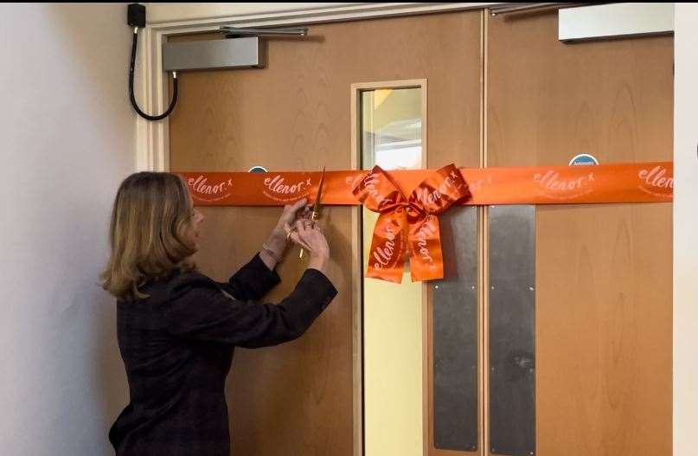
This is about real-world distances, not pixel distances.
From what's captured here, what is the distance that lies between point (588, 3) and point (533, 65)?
0.61 ft

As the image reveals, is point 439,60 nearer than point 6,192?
No

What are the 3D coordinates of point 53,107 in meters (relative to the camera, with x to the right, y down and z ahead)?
(-0.71, -0.29, 1.59)

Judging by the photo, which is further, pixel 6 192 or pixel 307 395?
pixel 307 395

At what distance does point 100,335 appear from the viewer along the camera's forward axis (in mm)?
1777

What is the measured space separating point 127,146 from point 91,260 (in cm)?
34

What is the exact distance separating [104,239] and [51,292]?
9.6 inches

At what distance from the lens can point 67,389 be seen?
165 centimetres

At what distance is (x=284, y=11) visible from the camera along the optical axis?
177 cm

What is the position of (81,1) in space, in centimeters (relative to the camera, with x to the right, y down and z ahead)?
(-67, -57, 167)

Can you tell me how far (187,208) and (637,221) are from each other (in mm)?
1063

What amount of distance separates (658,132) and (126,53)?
141 centimetres

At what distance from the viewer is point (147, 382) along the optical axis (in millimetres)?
1491

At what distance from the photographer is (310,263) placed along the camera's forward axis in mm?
1625

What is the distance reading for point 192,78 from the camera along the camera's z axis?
192 centimetres

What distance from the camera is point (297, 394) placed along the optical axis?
1838 mm

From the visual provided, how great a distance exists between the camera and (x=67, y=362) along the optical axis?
1645mm

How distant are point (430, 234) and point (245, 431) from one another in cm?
78

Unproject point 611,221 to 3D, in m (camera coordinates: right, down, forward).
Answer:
(0.63, -0.01, 1.60)

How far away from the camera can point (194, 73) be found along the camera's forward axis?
6.28ft
